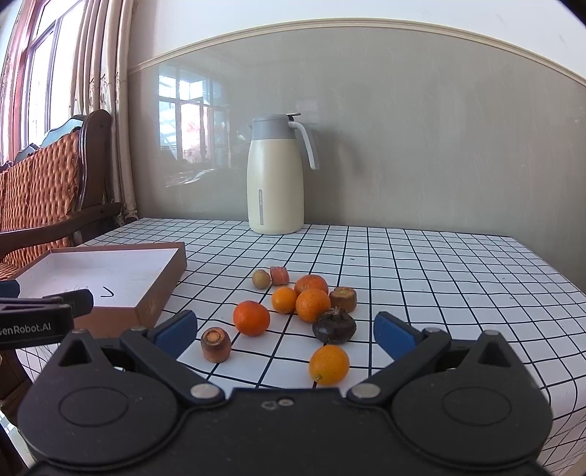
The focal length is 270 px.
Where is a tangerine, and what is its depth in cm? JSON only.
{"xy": [252, 318], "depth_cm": 28.0}
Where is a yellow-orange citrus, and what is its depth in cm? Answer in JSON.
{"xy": [328, 364], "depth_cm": 20.9}
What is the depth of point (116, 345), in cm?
7.5
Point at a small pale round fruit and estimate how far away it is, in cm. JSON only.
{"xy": [261, 278], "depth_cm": 38.6}
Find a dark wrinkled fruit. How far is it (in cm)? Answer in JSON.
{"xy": [334, 326], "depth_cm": 26.7}
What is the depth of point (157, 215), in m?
0.877
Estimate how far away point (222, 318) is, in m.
0.321
